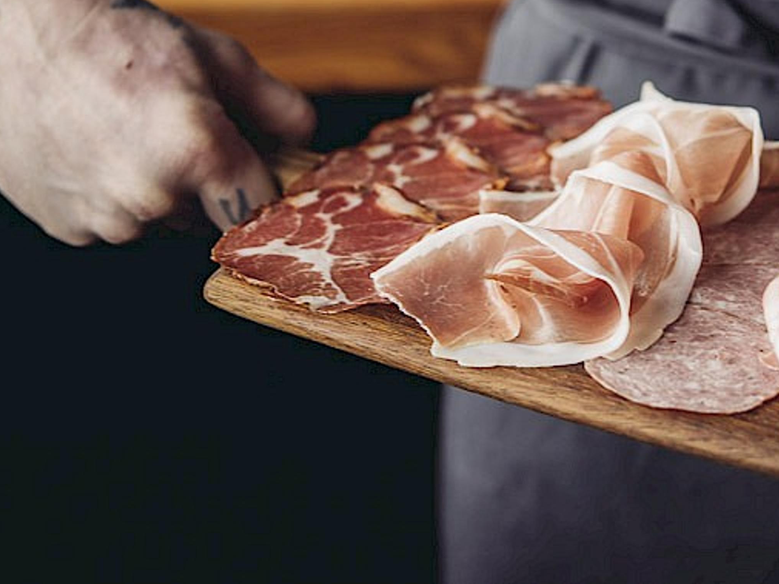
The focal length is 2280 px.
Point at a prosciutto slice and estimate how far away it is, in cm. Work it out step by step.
Position in the image: (555, 308)
Endpoints: (404, 311), (700, 237)
Apparent span = √((700 − 404)² + (311 − 237)²) = 305 px
Actual span ≈ 9.1 cm
Distance = focal length × actual span ÷ apparent span = 2280 × 9.1 ÷ 305 = 68.0 cm
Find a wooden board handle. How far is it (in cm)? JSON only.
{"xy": [277, 160], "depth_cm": 76.4}
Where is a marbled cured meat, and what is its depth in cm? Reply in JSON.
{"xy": [734, 302], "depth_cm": 69.0}
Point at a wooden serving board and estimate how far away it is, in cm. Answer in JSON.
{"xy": [654, 426], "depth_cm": 64.2}
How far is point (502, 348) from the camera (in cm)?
66.2
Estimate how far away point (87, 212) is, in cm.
74.9
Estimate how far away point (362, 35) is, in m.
1.124
